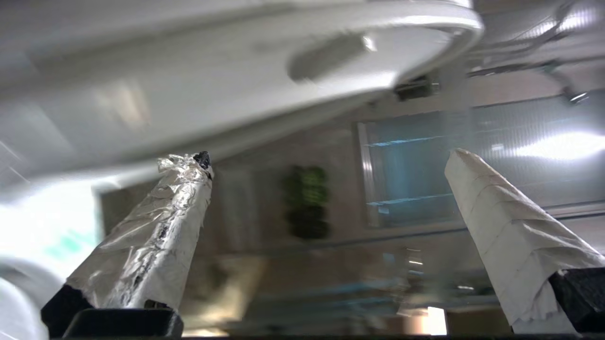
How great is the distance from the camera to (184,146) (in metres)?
0.387

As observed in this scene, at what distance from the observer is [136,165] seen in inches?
15.19
